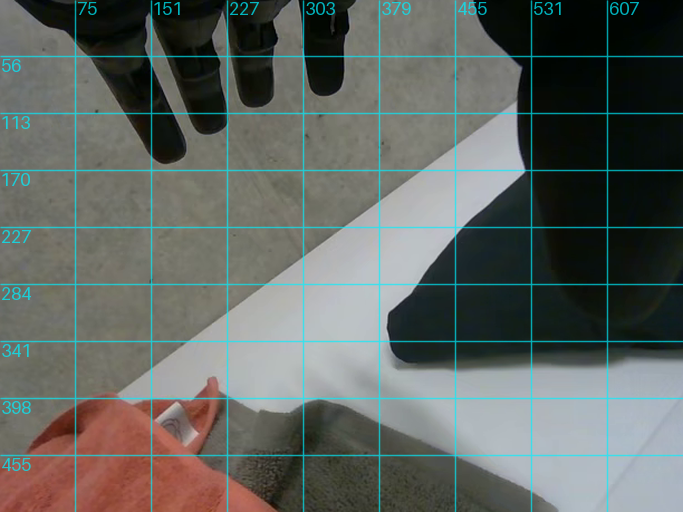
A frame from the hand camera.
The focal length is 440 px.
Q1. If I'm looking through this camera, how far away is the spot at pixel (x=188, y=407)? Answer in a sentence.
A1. The camera is separated from the spot at pixel (x=188, y=407) by 34.9 cm.

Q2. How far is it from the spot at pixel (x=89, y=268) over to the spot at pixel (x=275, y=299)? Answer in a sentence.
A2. The distance from the spot at pixel (x=89, y=268) to the spot at pixel (x=275, y=299) is 24.4 cm.

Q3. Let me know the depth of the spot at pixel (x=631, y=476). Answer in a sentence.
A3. The distance between the lens and the spot at pixel (x=631, y=476) is 17.9 cm.

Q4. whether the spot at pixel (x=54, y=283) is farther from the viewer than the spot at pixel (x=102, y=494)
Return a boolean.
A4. True

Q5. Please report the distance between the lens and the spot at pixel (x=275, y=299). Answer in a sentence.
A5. The camera is separated from the spot at pixel (x=275, y=299) by 58.1 cm.

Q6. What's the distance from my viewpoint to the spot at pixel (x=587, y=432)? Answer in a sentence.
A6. The depth at the spot at pixel (x=587, y=432) is 20.4 cm.

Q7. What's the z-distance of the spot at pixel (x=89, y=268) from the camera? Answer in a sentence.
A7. The image puts the spot at pixel (x=89, y=268) at a depth of 56.5 cm.

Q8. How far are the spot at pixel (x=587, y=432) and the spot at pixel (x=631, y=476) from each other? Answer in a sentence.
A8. distance from the spot at pixel (x=587, y=432) to the spot at pixel (x=631, y=476) is roughly 2.6 cm

